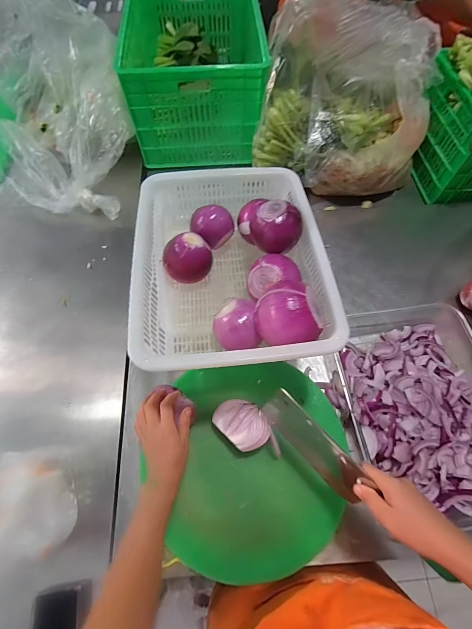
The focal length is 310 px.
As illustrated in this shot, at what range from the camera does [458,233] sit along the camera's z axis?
2.969ft

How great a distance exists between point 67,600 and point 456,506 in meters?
0.682

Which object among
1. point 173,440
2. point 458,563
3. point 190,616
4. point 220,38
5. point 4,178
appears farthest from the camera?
point 220,38

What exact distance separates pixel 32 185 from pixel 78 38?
1.298 ft

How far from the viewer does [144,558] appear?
387 millimetres

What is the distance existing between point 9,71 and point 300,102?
823 millimetres

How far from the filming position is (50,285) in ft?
2.572

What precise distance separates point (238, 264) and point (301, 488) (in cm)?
44.0

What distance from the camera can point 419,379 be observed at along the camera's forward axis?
0.590 metres

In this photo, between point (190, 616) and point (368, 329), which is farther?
point (190, 616)

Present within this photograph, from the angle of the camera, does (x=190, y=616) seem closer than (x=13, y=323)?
No

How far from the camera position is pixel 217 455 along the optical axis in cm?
57.1

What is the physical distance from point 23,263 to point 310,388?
0.786m

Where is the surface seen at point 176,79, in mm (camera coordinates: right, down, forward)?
(-153, -600, 785)

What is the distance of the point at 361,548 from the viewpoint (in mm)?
529

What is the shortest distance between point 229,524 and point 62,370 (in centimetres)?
48.1

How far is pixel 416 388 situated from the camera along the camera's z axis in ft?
1.863

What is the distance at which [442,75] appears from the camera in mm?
819

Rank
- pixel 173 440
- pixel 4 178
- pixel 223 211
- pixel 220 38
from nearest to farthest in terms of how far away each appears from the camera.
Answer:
pixel 173 440 → pixel 223 211 → pixel 4 178 → pixel 220 38

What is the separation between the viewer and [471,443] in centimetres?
56.5

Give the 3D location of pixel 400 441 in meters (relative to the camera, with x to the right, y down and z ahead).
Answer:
(0.297, 0.229, 0.555)

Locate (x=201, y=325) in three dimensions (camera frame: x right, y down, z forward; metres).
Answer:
(-0.063, 0.021, 0.563)
